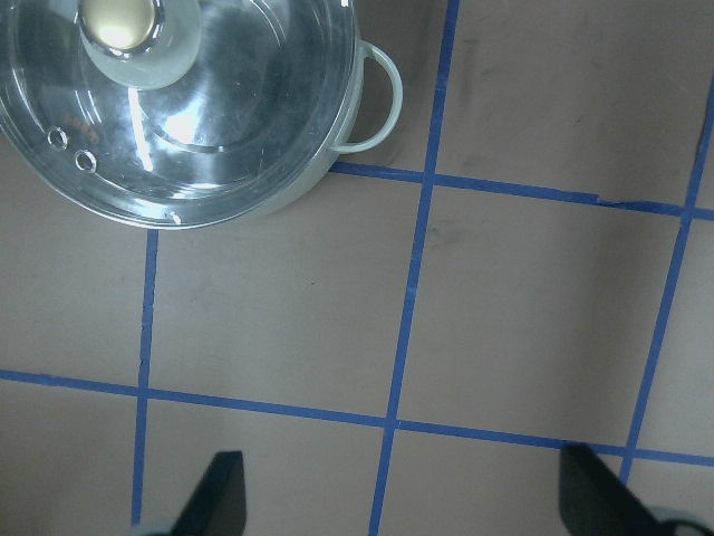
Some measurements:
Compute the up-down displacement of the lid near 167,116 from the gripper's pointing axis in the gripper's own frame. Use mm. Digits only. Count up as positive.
147
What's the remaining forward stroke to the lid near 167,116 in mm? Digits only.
226
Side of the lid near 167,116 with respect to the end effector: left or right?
left
